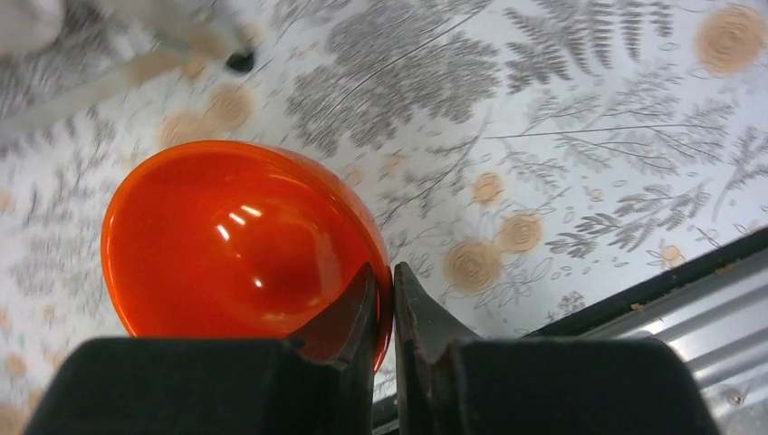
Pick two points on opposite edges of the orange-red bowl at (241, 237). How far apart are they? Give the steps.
Physical size ~ 10.2 cm
Opposite edges: (103, 228), (388, 265)
Size in pixels = sqrt((388 - 103)**2 + (265 - 228)**2) = 287 px
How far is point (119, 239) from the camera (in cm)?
14.2
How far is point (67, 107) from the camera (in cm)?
27.8
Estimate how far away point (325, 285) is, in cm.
17.6
